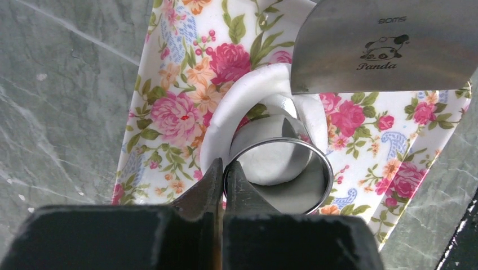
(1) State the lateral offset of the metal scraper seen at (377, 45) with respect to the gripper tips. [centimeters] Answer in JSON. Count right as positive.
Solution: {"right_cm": 6.6}
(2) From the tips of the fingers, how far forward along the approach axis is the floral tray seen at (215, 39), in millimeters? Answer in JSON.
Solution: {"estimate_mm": 55}
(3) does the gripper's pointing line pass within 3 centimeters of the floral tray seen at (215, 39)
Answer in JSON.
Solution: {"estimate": false}
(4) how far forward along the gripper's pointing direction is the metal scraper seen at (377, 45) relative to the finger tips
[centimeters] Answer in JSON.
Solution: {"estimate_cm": 1.7}
